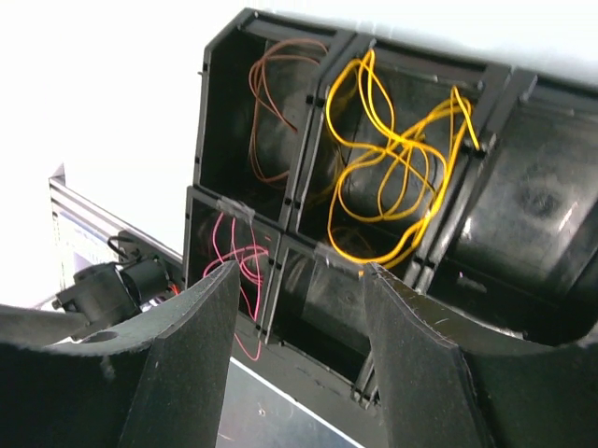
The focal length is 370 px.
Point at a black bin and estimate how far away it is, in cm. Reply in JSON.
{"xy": [248, 158], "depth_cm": 42.7}
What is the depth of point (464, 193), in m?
0.25
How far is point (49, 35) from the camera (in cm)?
55.7
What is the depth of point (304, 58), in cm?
35.2
